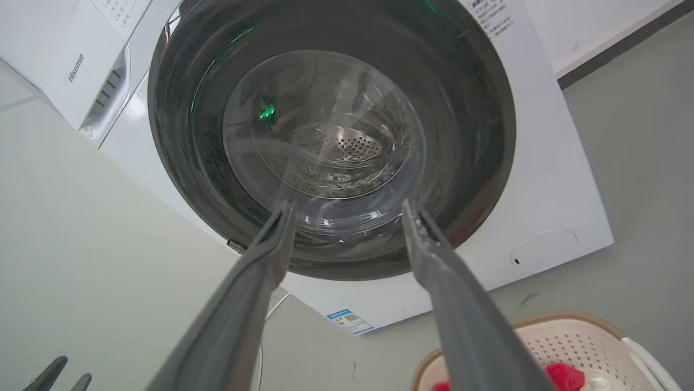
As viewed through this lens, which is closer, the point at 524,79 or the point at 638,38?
the point at 524,79

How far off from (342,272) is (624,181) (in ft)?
2.115

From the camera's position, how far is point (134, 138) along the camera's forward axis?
429 mm

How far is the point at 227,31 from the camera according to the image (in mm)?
301

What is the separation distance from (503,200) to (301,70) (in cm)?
37.1

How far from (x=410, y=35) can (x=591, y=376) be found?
550mm

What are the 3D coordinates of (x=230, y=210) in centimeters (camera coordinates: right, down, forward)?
(-20.1, 3.2, 47.0)

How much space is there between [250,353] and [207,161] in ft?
1.348

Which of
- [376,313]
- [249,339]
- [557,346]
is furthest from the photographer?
[376,313]

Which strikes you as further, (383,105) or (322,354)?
(322,354)

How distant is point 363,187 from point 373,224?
6.8 cm

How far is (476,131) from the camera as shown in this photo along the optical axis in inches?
12.98

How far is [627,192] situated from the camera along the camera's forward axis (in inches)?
21.24

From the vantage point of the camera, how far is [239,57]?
326mm

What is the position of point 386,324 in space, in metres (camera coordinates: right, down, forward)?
(0.107, 0.341, 0.688)

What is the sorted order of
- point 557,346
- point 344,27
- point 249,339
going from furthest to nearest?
point 557,346 → point 344,27 → point 249,339

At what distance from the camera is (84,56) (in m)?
0.375

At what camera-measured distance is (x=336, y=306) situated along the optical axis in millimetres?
654

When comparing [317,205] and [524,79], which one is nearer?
[524,79]

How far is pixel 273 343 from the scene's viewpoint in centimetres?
103.6

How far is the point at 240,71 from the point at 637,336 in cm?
70.3

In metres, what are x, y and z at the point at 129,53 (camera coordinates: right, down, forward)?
(-0.303, -0.195, 0.364)

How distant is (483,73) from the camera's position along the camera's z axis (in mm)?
281
